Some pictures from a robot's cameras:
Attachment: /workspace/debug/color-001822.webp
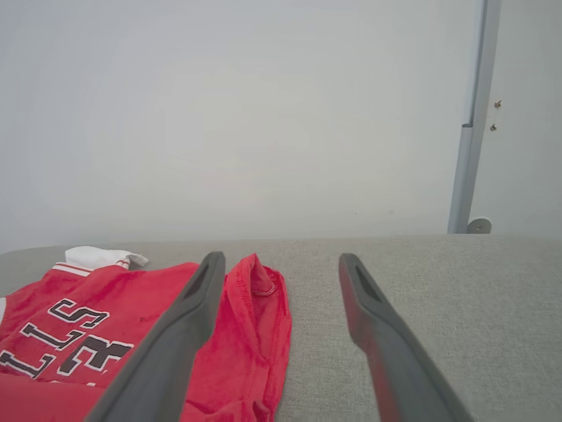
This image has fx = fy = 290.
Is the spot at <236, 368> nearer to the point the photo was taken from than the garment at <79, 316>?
yep

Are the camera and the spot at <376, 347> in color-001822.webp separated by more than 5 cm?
yep

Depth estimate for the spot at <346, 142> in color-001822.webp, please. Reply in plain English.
From the lens, the spot at <346, 142> in color-001822.webp is about 51.0 cm away.

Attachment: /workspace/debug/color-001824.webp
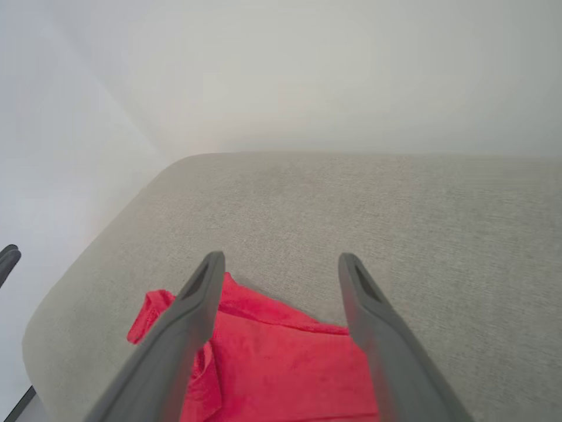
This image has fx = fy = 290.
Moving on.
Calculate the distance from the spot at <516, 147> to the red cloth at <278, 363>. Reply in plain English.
The vector from the spot at <516, 147> to the red cloth at <278, 363> has a length of 48.7 cm.

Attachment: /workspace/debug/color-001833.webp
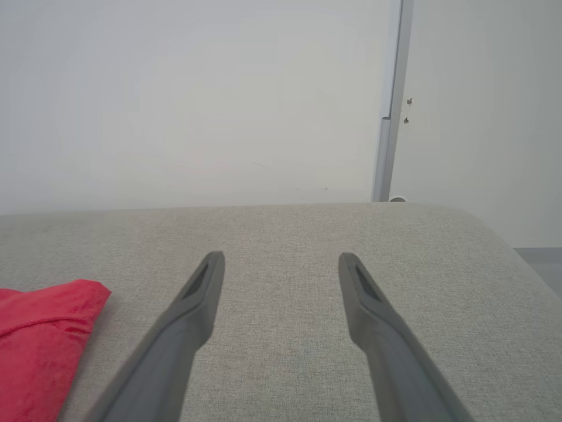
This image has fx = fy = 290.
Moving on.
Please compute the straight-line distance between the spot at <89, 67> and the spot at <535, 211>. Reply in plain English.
A string stretched from the spot at <89, 67> to the spot at <535, 211> would measure 105.9 cm.

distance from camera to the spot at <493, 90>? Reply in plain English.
Relative to the camera, the spot at <493, 90> sits at a depth of 58.9 cm.

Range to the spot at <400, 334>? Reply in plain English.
The distance between the lens and the spot at <400, 334> is 7.0 cm.

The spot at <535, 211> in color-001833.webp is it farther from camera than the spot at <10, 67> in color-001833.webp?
yep

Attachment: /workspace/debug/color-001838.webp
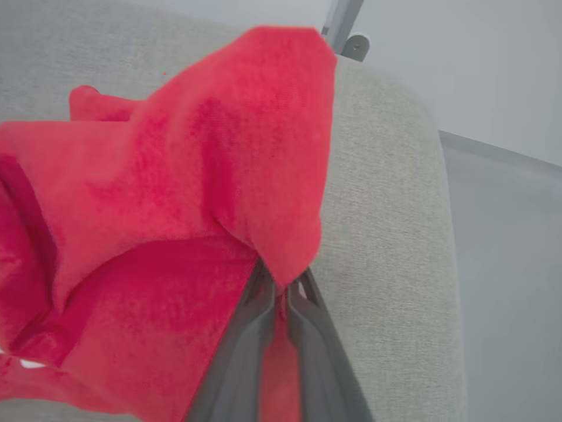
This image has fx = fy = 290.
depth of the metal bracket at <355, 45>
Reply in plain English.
The metal bracket at <355, 45> is at a depth of 51.6 cm.

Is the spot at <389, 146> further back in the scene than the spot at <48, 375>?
yep

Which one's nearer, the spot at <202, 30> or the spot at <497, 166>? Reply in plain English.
Of the spot at <202, 30> and the spot at <497, 166>, the one in front from the camera's view is the spot at <202, 30>.

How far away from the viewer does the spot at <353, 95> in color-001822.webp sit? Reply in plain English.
The spot at <353, 95> in color-001822.webp sits 47.3 cm from the camera.

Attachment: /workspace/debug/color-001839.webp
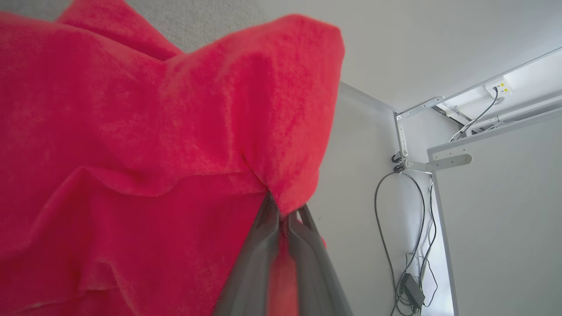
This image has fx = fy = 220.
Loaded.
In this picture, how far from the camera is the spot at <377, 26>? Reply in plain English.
The camera sees the spot at <377, 26> at a depth of 59.7 cm.

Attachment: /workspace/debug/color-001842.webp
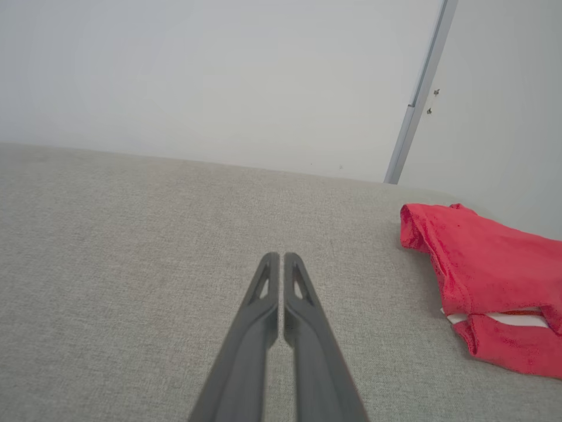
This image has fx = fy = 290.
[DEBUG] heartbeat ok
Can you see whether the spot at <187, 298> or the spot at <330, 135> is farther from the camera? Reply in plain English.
Of the two, the spot at <187, 298> and the spot at <330, 135>, the farther is the spot at <330, 135>.

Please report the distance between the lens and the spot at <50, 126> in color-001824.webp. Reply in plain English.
The spot at <50, 126> in color-001824.webp is at a depth of 82.4 cm.

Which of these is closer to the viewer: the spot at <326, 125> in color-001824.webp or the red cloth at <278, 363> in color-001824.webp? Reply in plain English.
Looking at the spot at <326, 125> in color-001824.webp and the red cloth at <278, 363> in color-001824.webp, the camera sits closer to the red cloth at <278, 363> in color-001824.webp.

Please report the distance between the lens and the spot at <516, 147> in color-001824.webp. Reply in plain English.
Seen from the camera, the spot at <516, 147> in color-001824.webp lies at a depth of 44.3 cm.

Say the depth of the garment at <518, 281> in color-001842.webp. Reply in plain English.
The camera is separated from the garment at <518, 281> in color-001842.webp by 21.0 cm.

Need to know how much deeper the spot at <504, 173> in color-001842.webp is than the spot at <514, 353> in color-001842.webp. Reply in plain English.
Along the viewing axis, the spot at <504, 173> in color-001842.webp lies beyond the spot at <514, 353> in color-001842.webp by 48.2 cm.

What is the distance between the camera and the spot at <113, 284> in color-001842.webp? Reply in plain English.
The camera sees the spot at <113, 284> in color-001842.webp at a depth of 21.9 cm.

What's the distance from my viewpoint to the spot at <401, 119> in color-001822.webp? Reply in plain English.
From the look of it, the spot at <401, 119> in color-001822.webp is 47.9 cm from the camera.

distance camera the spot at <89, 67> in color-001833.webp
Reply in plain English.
From the lens, the spot at <89, 67> in color-001833.webp is about 54.3 cm away.

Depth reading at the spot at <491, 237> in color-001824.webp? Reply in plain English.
The distance between the lens and the spot at <491, 237> in color-001824.webp is 25.3 cm.

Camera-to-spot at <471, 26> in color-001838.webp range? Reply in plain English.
The estimated depth of the spot at <471, 26> in color-001838.webp from the camera is 47.7 cm.

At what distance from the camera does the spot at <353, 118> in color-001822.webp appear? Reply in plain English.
The range from the camera to the spot at <353, 118> in color-001822.webp is 49.0 cm.

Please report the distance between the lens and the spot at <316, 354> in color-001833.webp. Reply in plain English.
In camera coordinates, the spot at <316, 354> in color-001833.webp has a depth of 23.7 cm.

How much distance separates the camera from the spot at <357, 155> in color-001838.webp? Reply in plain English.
From the lens, the spot at <357, 155> in color-001838.webp is about 27.4 cm away.

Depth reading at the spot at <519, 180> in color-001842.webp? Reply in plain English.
From the look of it, the spot at <519, 180> in color-001842.webp is 69.1 cm from the camera.

